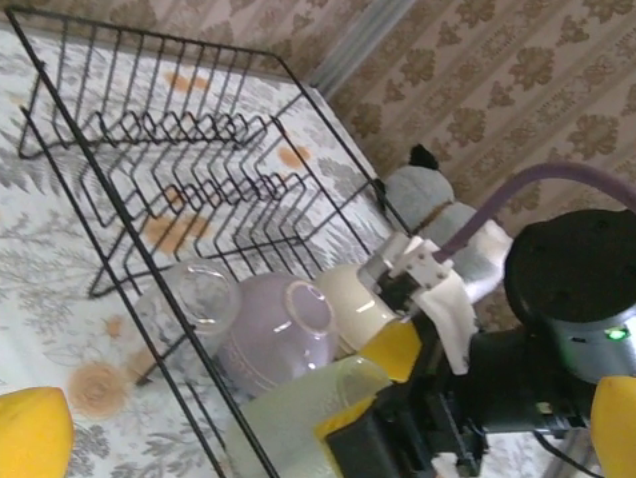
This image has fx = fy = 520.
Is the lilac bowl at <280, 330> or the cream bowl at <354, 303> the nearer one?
the lilac bowl

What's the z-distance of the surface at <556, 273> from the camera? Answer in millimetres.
~218 millimetres

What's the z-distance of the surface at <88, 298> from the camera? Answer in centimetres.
~41.4 centimetres

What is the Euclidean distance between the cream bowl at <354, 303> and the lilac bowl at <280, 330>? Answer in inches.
~4.0 inches

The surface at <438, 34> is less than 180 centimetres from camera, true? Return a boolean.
true

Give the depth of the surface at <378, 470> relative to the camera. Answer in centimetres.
~27.9 centimetres

